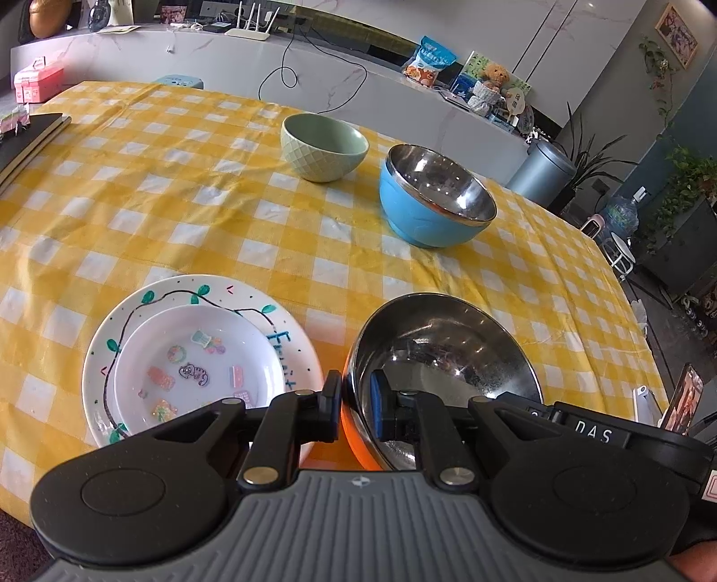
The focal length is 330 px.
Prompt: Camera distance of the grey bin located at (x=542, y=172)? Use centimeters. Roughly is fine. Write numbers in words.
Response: one hundred forty-three centimetres

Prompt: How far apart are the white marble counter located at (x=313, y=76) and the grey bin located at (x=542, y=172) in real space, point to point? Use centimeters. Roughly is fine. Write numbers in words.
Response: one hundred twenty-one centimetres

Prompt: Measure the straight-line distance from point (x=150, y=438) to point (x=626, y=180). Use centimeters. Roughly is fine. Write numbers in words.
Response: two hundred eighty-nine centimetres

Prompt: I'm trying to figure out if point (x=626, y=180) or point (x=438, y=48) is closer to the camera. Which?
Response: point (x=438, y=48)

